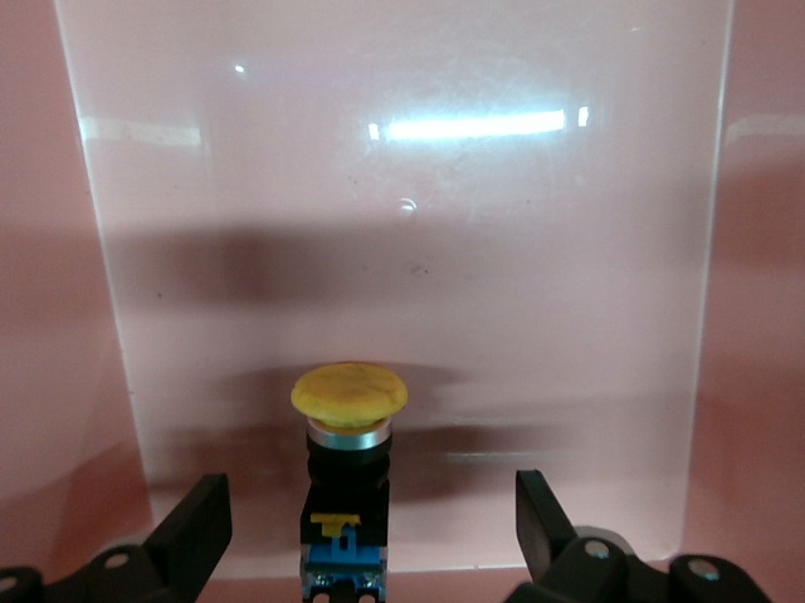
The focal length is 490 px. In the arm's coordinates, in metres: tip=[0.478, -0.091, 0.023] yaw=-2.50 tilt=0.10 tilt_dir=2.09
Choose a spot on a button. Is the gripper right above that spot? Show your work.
Button: pixel (347, 466)
Going straight down, the gripper lands at: (373, 480)
Offset right in the image ≈ -0.008 m
Offset up in the image ≈ 0.009 m
Image right, in the arm's axes = (cos(yaw), sin(yaw)) = (cos(-2.50), sin(-2.50)) = (-0.801, -0.598)
Image up, in the arm's axes = (-sin(yaw), cos(yaw)) = (0.598, -0.801)
Move = offset right · image right + offset up · image up = -0.008 · (-0.801, -0.598) + 0.009 · (0.598, -0.801) = (0.012, -0.002) m
Goal = tip + move = (0.478, -0.091) + (0.012, -0.002) = (0.490, -0.093) m
Distance to move = √(0.012² + (-0.002)²) = 0.012 m
Lined up (within 0.02 m)? 0.012 < 0.02, so yes
